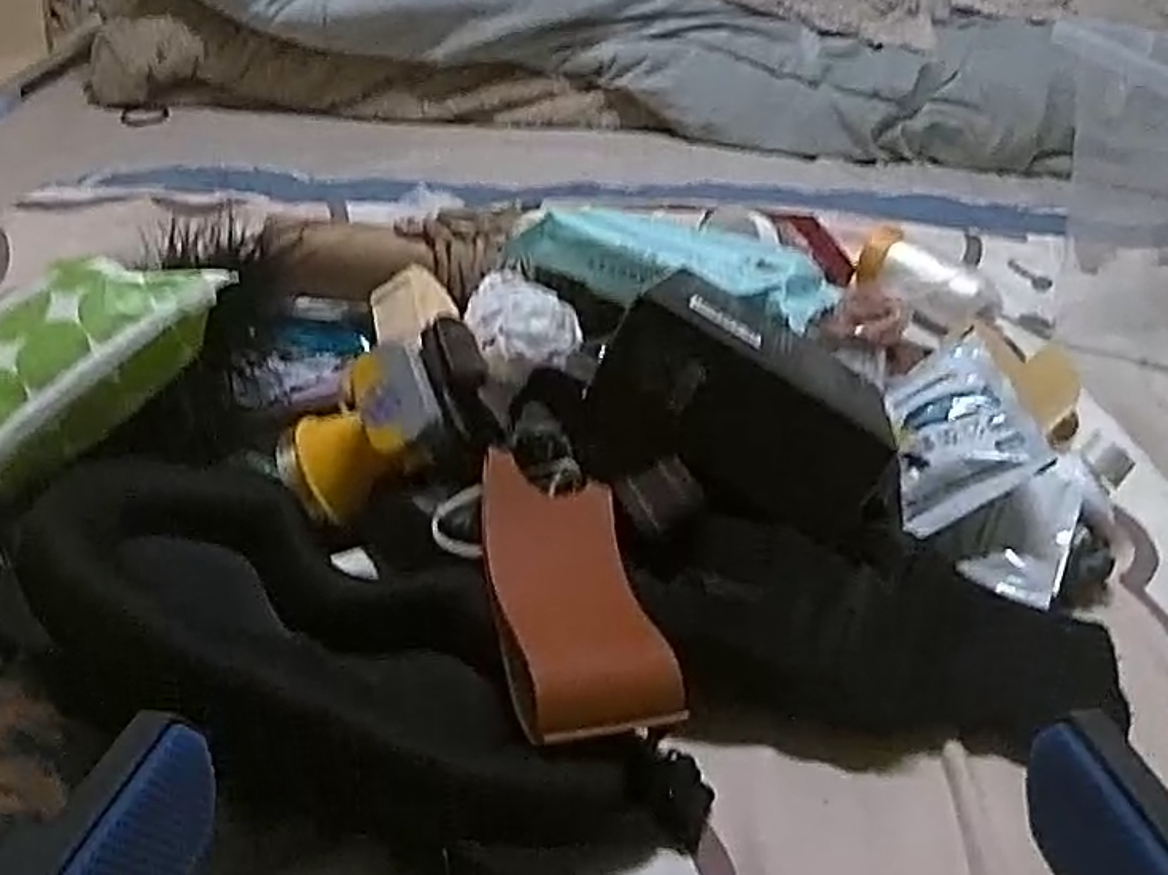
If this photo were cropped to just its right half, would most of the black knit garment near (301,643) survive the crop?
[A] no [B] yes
[A] no
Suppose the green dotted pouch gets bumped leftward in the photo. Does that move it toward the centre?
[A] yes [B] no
[B] no
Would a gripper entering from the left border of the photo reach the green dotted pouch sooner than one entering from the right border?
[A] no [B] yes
[B] yes
